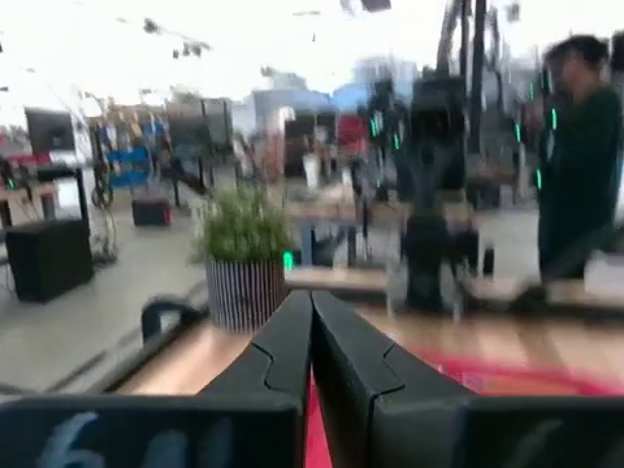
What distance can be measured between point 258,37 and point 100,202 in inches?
108.74

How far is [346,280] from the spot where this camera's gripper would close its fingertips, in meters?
0.768

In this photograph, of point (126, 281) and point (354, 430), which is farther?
point (126, 281)

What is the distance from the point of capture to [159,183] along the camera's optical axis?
533.1cm

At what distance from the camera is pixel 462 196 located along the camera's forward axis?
0.502 m

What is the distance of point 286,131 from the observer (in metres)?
4.929

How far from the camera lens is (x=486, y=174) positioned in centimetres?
49.6

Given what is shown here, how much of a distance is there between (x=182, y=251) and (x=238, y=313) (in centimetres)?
423.0

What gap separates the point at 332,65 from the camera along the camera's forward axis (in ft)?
16.804

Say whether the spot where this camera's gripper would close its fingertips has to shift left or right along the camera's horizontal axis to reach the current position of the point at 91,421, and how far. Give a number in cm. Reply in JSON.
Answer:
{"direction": "left", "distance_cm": 1.8}

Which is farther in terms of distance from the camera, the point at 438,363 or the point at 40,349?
the point at 40,349

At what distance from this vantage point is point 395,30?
16.479 feet

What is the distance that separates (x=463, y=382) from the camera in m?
0.518

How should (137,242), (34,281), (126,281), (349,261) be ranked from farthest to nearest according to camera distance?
(137,242) > (126,281) > (34,281) > (349,261)

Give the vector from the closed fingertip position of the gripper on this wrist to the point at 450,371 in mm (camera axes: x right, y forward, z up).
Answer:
(170, 427, -150)

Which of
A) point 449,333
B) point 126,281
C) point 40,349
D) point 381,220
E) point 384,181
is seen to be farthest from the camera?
point 126,281

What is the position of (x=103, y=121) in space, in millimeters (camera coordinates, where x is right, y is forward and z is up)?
(-2581, 4993, 1393)

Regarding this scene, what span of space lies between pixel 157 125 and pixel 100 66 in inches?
36.48

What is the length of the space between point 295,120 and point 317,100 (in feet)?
1.633

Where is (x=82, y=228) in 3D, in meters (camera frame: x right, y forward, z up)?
(-2.065, 3.611, 0.053)

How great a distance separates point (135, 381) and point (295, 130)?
15.130 feet

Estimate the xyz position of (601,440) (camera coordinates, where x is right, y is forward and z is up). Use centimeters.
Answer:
(2.5, 3.8, -1.8)

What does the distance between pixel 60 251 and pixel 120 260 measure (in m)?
1.060

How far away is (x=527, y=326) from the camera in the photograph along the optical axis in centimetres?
69.4

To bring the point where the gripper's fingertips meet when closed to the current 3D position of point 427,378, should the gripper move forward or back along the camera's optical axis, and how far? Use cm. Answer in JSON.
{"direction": "back", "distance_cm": 4.6}

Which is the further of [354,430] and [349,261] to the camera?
[349,261]

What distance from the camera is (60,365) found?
2358 mm
